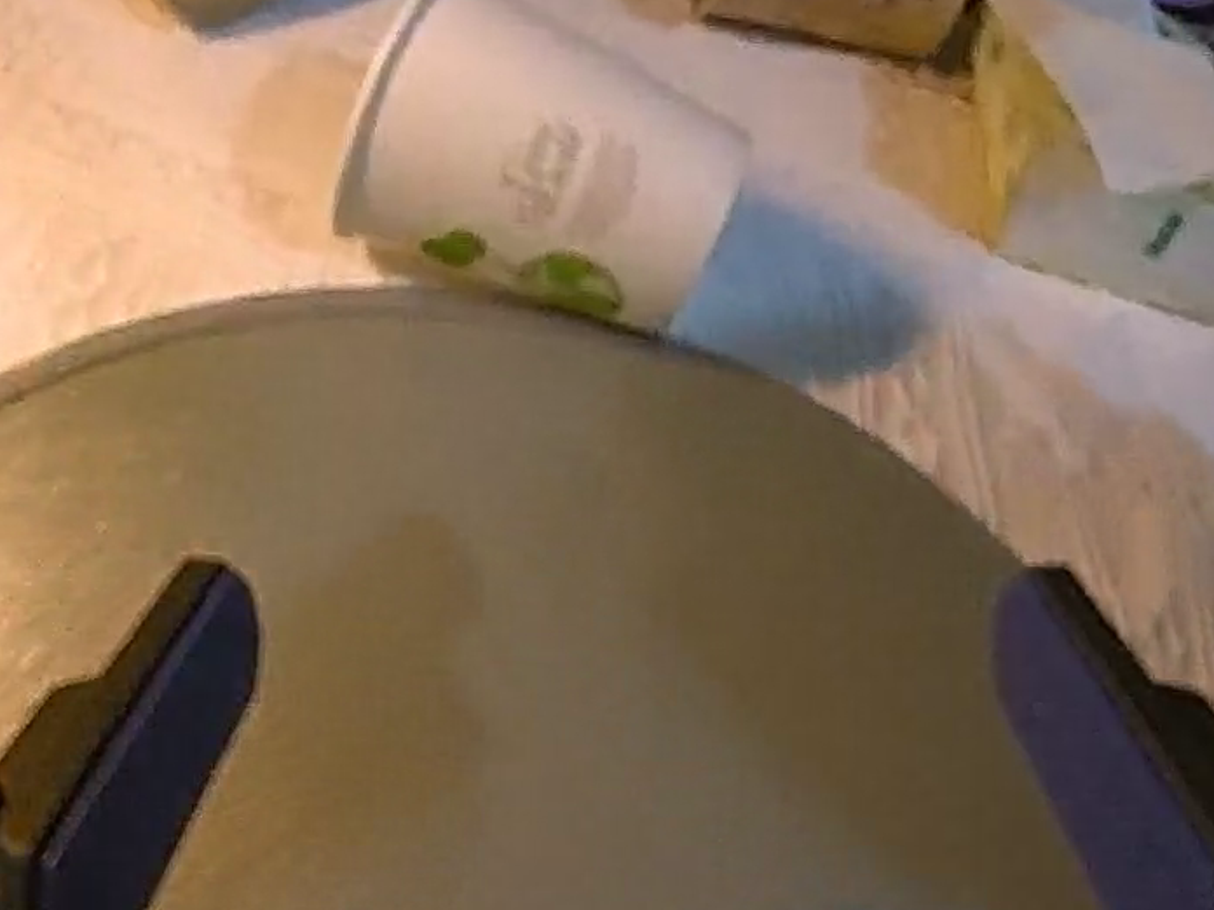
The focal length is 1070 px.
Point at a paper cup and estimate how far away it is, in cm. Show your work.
Position in the image: (522, 159)
Edge pixels: (367, 78), (709, 253)
Size in pixels = √((709 - 367)² + (253 - 78)²) = 384 px
Real size ≈ 8.2 cm
Distance from the camera = focal length × real size / size in pixels = 1070 × 8.2 / 384 = 22.8 cm
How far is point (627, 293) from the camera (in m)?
0.239
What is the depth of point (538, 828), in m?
0.176
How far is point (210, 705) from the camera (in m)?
0.100
